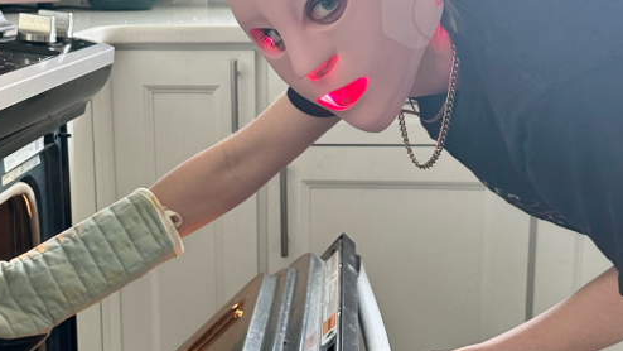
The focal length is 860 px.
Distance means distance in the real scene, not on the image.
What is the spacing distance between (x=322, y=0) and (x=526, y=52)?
15 centimetres

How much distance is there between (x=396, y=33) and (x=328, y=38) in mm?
51

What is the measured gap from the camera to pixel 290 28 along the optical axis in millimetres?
633

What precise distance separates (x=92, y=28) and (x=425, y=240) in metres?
0.65

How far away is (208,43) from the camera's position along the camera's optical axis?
138 centimetres

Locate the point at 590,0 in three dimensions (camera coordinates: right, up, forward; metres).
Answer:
(0.20, 0.13, 0.64)

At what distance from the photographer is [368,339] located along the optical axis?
2.54 ft

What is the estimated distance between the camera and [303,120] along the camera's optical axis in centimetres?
87

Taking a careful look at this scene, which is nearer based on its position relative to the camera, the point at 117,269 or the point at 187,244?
the point at 117,269

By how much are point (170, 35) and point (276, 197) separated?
0.33 m

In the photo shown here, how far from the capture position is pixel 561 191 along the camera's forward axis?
2.09 feet

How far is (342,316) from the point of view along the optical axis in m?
0.75

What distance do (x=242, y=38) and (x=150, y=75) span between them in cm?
17

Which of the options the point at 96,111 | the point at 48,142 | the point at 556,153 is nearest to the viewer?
the point at 556,153

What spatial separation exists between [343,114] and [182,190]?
0.23 meters

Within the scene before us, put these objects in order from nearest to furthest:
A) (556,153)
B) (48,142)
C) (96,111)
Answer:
(556,153) < (48,142) < (96,111)

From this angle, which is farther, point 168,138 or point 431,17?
point 168,138

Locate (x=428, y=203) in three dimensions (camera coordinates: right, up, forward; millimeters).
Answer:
(196, -48, 1462)

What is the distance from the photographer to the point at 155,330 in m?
1.52

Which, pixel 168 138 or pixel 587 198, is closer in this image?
pixel 587 198

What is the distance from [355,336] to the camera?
28.5 inches

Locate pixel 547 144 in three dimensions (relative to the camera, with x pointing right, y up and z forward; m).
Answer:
(0.16, 0.02, 0.61)

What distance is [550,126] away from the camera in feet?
1.98
